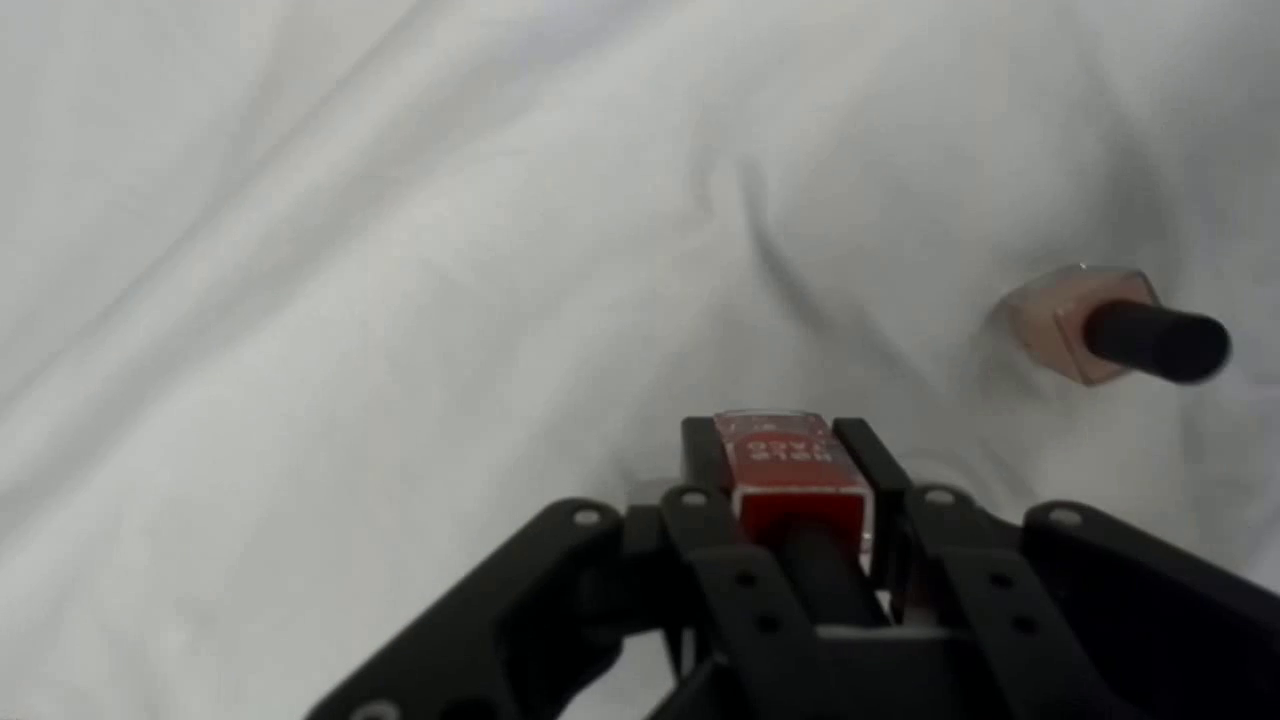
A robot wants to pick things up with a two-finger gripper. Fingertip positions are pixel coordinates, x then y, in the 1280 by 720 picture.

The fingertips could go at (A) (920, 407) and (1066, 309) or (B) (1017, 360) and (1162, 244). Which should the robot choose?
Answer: B

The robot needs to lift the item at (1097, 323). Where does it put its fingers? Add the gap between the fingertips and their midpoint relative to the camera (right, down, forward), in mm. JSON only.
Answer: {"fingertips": [[1059, 259], [1180, 410]], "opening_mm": 54, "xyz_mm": [131, -8, 202]}

